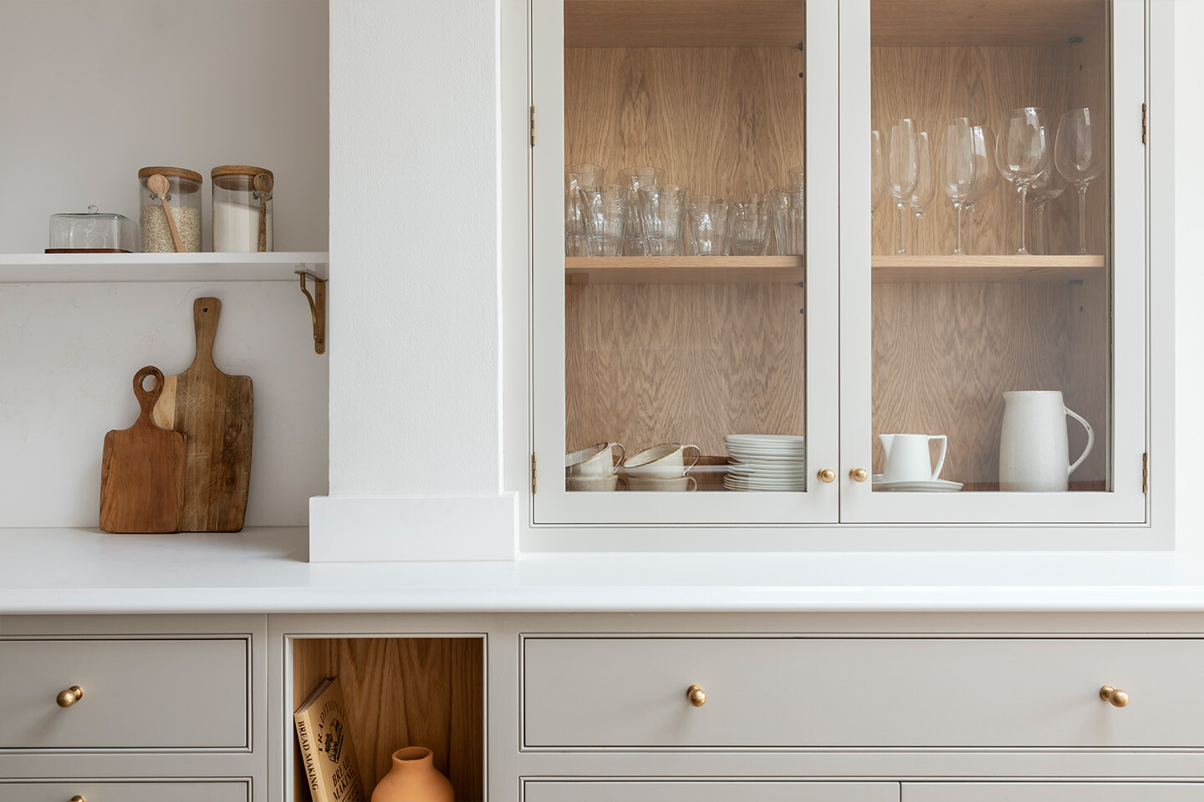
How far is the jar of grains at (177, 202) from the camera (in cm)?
143.8
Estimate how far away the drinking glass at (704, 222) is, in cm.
126.8
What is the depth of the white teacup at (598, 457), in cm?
125.5
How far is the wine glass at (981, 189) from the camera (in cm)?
127.8
